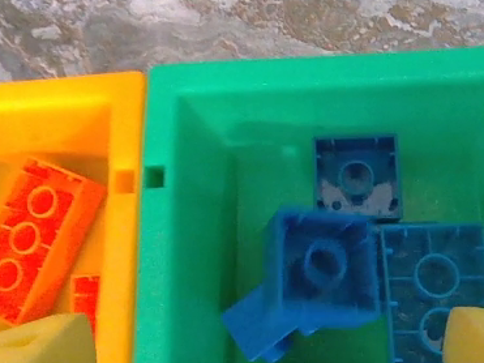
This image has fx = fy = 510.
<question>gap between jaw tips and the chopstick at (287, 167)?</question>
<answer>I don't see any chopstick in this image.</answer>
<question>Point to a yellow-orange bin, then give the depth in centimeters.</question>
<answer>(1, 106), 16.2 cm</answer>
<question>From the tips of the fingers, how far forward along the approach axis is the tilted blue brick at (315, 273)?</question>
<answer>5.8 cm ahead.</answer>
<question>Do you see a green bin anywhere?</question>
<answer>Yes</answer>
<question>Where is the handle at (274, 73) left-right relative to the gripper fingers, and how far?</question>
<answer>I don't see the handle anywhere in the frame.</answer>
